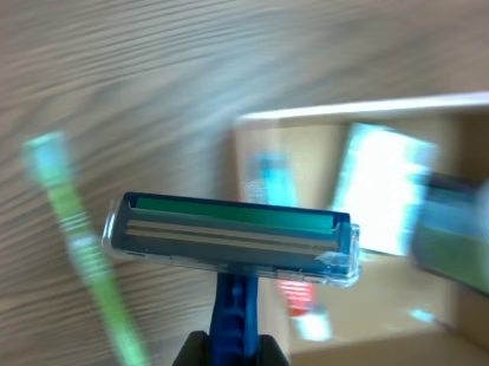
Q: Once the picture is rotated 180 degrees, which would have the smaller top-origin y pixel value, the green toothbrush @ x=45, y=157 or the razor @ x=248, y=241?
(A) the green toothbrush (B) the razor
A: B
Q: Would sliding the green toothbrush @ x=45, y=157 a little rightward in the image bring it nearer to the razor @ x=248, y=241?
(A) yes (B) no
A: A
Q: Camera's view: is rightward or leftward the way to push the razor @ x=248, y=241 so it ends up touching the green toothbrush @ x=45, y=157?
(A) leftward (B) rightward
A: A
